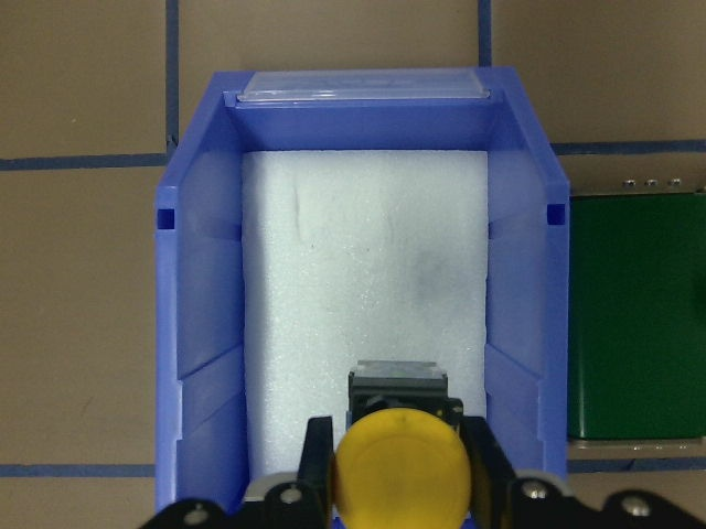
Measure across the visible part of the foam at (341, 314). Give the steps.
Physical span ≈ 16.6 cm
Edges: (246, 314), (484, 314)
Span in the image = 484 − 246 = 238 px
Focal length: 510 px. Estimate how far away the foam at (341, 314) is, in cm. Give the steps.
Depth = focal length × physical span ÷ span in the image = 510 × 16.6 ÷ 238 = 35.6 cm
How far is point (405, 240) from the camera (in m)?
0.356
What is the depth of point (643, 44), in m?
0.383
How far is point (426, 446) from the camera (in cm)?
13.0
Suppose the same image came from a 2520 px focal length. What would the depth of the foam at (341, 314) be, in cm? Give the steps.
Depth = focal length × physical span ÷ span in the image = 2520 × 16.6 ÷ 238 = 175.8 cm
